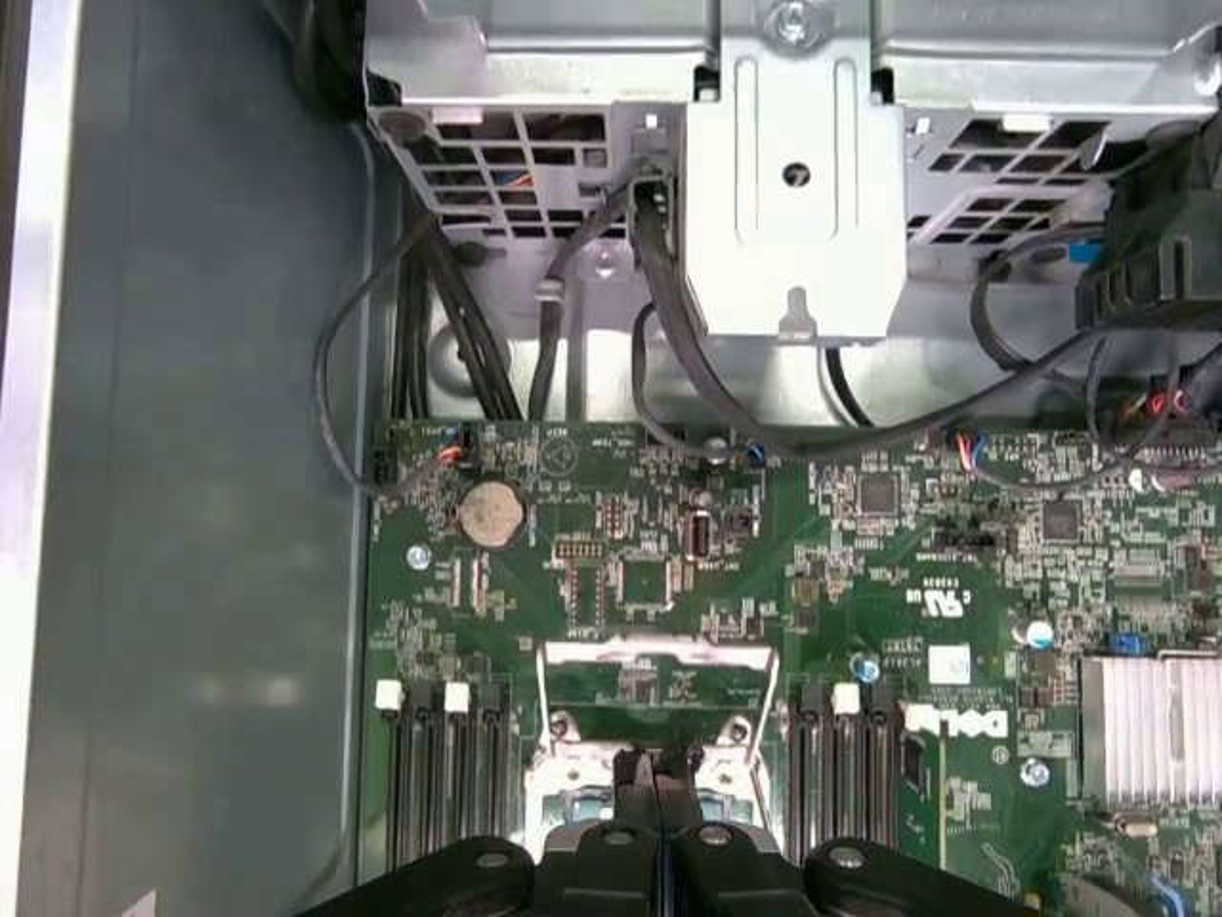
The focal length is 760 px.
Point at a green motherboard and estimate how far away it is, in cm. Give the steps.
Position in the image: (871, 631)
Opposite edges: (366, 648), (1085, 679)
Span in pixels = sqrt((1085 - 366)^2 + (679 - 648)^2) = 720 px
Physical span: about 23.0 cm
Distance from the camera = focal length * physical span / span in pixels = 760 * 23.0 / 720 = 24.3 cm
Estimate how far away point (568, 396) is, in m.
0.26
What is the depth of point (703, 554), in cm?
23.0
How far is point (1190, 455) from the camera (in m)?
0.24
